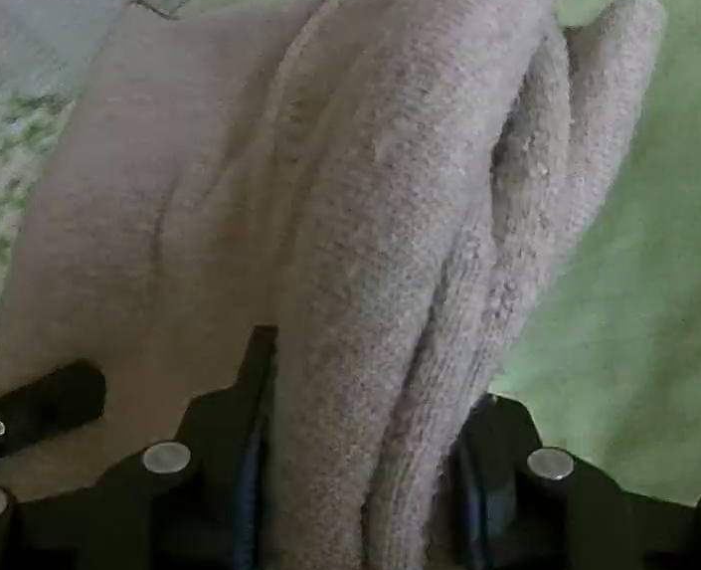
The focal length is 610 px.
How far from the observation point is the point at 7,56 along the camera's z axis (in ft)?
1.705

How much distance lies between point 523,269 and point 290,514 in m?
0.051

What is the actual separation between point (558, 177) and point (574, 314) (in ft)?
0.353

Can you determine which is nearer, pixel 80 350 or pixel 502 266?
pixel 502 266

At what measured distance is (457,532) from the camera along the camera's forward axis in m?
0.084

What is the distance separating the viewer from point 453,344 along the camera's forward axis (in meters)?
0.087

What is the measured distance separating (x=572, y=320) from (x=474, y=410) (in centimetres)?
11.6

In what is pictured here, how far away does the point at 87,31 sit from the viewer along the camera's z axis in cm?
47.6

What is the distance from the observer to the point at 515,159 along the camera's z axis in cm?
9.5

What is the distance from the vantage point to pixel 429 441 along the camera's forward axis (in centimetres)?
8.5

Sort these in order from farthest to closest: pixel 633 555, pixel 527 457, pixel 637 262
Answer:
pixel 637 262 → pixel 527 457 → pixel 633 555

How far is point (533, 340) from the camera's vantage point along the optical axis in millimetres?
203

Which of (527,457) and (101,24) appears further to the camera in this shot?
(101,24)

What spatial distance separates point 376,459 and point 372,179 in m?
0.041

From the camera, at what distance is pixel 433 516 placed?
0.086 m

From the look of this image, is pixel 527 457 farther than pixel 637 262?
No

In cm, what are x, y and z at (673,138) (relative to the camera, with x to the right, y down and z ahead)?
(10.8, -4.6, 18.0)

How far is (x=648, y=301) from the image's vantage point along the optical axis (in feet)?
0.576

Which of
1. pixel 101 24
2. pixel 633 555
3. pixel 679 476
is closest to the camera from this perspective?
pixel 633 555

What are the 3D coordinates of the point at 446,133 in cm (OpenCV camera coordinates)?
(1.4, -2.2, 8.8)

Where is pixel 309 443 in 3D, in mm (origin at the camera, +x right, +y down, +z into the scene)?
(-6, 23, 86)

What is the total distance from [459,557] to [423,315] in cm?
3.7

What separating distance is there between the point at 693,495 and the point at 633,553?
104 mm
